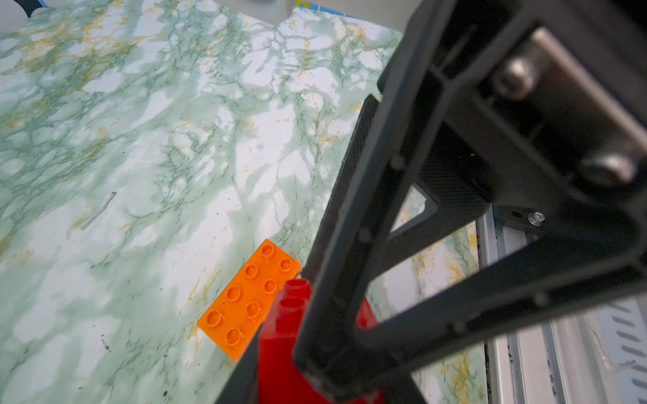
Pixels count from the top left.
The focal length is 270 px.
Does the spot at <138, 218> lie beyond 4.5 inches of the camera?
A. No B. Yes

B

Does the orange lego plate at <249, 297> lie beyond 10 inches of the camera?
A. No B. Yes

A

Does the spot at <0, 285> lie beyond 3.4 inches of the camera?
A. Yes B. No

A

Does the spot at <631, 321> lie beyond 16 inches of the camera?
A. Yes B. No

B

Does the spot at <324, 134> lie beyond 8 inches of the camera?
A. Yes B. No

A

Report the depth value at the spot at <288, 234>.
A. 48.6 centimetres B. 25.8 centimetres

B

